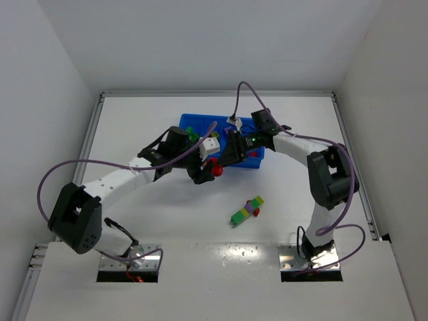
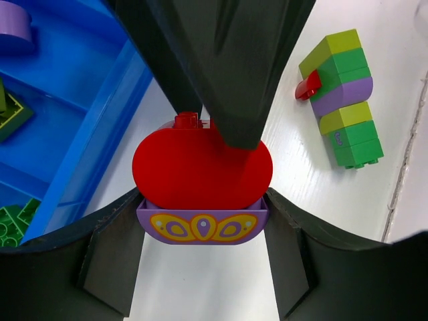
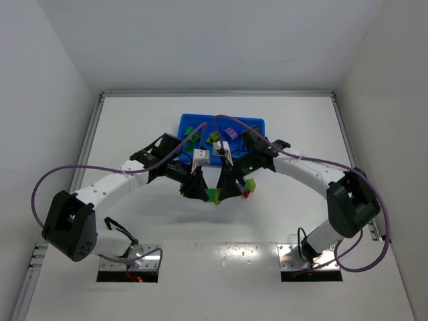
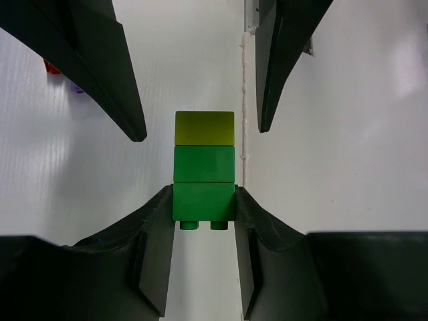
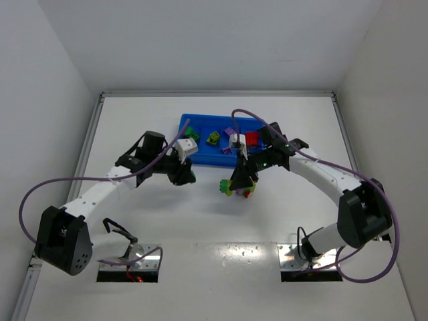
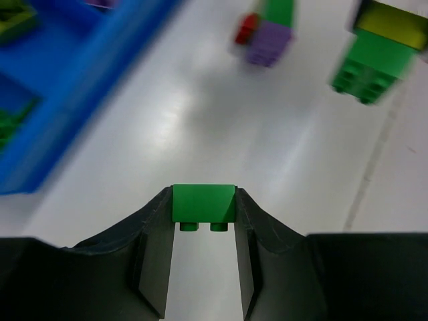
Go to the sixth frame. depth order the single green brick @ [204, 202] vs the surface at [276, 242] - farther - The single green brick @ [204, 202]
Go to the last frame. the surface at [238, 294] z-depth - 11 inches
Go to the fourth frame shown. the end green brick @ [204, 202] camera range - 5 inches
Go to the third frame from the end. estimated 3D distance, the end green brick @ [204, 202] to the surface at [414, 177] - 21 inches
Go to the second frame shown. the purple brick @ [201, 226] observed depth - 5 inches
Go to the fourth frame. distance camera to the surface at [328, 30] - 18 inches
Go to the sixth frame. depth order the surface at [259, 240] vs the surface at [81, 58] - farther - The surface at [81, 58]
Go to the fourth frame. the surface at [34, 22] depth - 3 inches
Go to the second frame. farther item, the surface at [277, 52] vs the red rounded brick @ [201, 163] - The red rounded brick @ [201, 163]
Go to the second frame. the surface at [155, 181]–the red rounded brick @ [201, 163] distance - 1 inch
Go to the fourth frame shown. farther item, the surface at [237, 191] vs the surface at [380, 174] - The surface at [380, 174]
